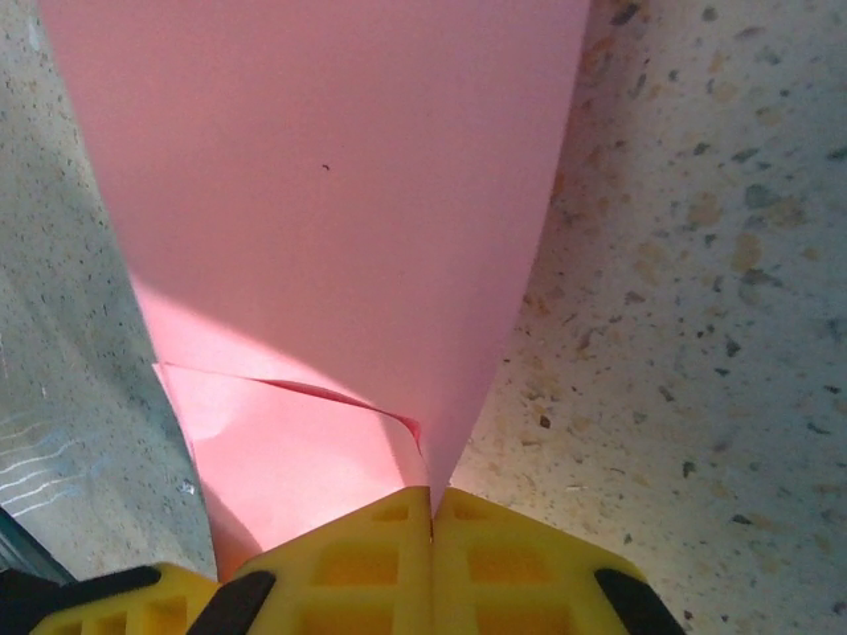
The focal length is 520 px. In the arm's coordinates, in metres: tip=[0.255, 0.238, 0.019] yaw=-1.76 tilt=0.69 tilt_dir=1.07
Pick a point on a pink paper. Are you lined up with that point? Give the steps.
Pink paper: at (324, 172)
Going straight down, the gripper lands at: (465, 489)
Error right in the picture ≈ -0.030 m
Error up in the picture ≈ 0.059 m
Picture right, in the arm's axes = (cos(yaw), sin(yaw)) = (cos(-1.76), sin(-1.76)) = (-0.188, -0.982)
Picture up, in the arm's axes = (-sin(yaw), cos(yaw)) = (0.982, -0.188)
Move = error right · picture right + error up · picture up = -0.030 · (-0.188, -0.982) + 0.059 · (0.982, -0.188) = (0.064, 0.018) m
New position = tip + move = (0.255, 0.238) + (0.064, 0.018) = (0.319, 0.256) m
Length of the move = √(0.064² + 0.018²) = 0.066 m
Lined up (within 0.02 m)? 0.066 ≥ 0.02, so no
